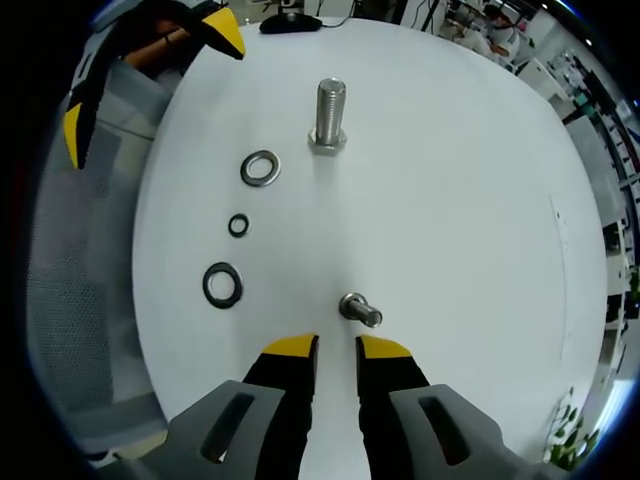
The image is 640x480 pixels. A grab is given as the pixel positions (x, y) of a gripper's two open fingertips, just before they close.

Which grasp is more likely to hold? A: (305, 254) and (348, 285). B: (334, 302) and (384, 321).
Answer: B

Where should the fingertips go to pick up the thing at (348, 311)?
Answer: [[347, 334], [374, 288]]

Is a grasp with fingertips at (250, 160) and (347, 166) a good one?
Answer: No

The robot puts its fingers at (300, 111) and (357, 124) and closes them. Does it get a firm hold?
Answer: Yes

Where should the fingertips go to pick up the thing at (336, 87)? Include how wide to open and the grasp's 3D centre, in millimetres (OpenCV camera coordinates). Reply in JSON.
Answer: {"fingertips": [[288, 106], [372, 127]], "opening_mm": 67, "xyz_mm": [1, -97, 138]}

